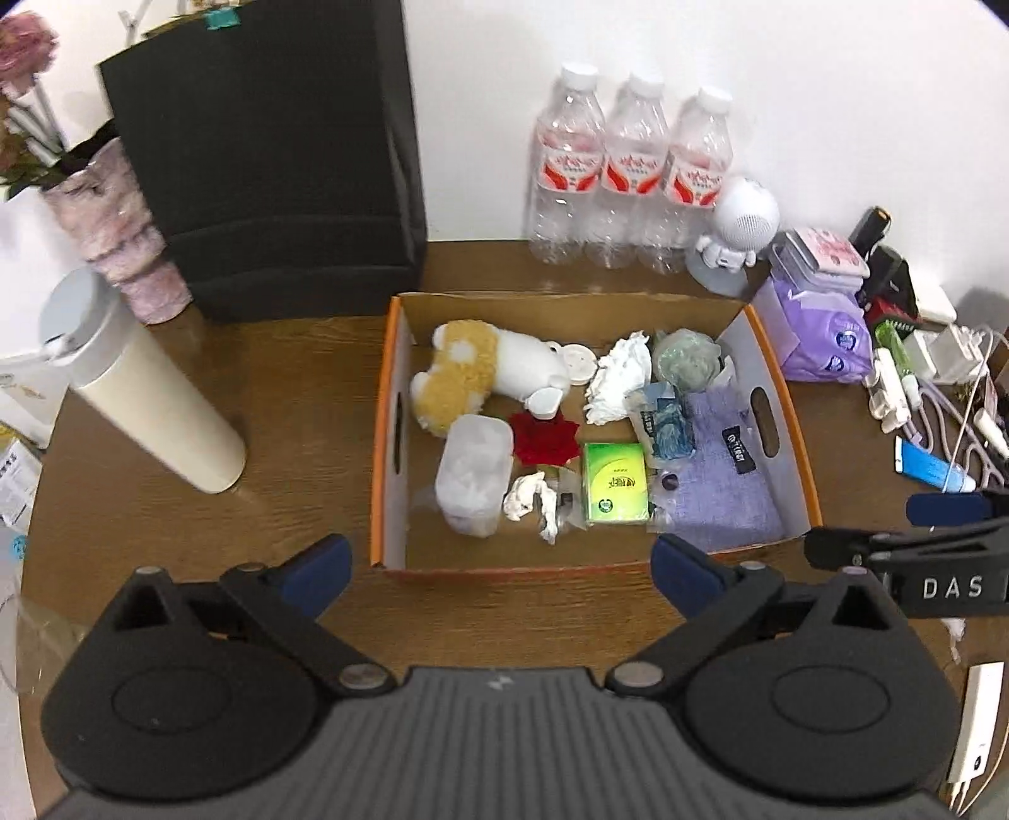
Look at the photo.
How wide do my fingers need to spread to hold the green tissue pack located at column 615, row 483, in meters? 0.052 meters
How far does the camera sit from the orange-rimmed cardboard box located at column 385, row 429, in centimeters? 32.4 centimeters
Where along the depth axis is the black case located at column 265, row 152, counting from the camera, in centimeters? 28.8 centimeters
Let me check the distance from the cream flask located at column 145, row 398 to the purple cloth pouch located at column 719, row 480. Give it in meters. 0.424 meters
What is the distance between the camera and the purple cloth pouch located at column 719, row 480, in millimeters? 349 millimeters
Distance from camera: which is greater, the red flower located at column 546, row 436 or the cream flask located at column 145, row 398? The red flower
